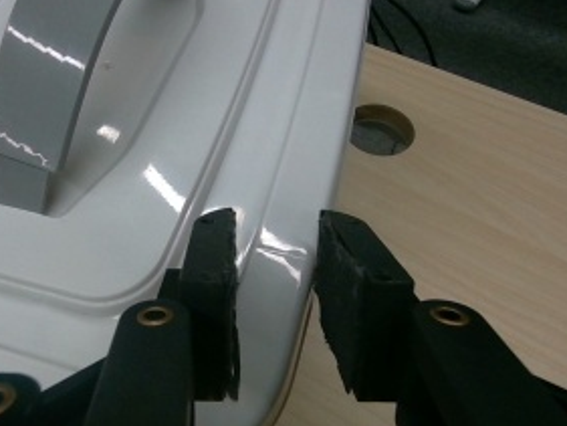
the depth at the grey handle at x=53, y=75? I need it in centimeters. Depth: 11.7 cm.
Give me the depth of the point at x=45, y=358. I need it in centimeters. The point at x=45, y=358 sits about 9.4 cm away.
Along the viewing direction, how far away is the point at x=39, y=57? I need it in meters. It's about 0.116 m away.
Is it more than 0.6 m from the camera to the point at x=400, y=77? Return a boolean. False
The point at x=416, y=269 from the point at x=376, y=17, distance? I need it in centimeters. About 140.6 cm apart.
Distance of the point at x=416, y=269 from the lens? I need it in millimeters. About 262 mm.
